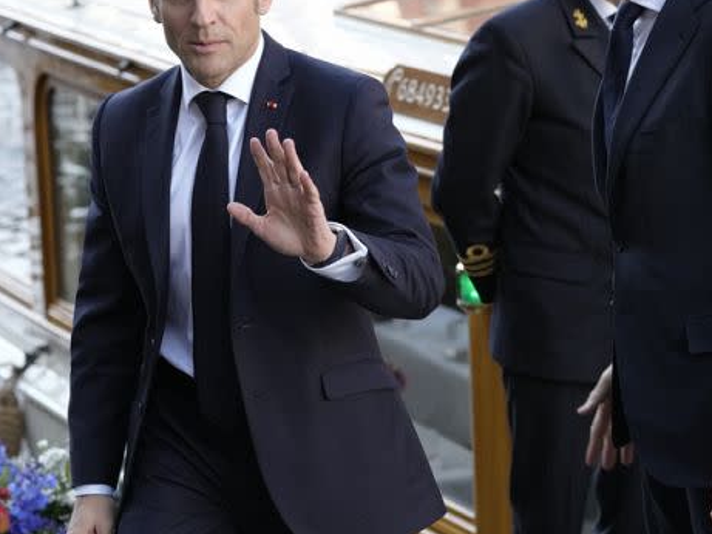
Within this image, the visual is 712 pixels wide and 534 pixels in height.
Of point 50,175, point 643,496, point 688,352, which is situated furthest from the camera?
point 50,175

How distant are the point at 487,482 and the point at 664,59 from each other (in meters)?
3.31

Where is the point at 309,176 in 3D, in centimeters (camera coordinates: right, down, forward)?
(-6, -12, 551)

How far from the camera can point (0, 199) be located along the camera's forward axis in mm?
13098

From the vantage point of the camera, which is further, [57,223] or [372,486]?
[57,223]

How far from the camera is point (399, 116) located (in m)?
8.68

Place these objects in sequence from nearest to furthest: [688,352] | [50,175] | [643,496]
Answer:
1. [688,352]
2. [643,496]
3. [50,175]

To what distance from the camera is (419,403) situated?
1057 centimetres

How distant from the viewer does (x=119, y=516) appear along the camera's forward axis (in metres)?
6.16

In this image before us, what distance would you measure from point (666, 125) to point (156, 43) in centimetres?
513

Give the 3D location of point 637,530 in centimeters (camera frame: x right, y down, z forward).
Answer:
(51, 48, 728)

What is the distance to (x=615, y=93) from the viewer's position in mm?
5818

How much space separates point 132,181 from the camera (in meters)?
6.05

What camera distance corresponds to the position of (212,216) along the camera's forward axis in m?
5.85

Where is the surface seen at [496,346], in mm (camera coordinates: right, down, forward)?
(263, 149, 7492)

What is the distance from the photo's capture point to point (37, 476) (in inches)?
333

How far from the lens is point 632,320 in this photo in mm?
5716

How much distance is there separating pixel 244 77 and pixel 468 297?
2.02 metres

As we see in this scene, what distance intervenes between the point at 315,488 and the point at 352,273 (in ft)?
1.48

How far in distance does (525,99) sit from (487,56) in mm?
115

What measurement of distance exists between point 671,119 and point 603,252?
1905 mm

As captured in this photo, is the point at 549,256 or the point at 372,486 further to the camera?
the point at 549,256

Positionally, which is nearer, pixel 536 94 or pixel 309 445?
pixel 309 445
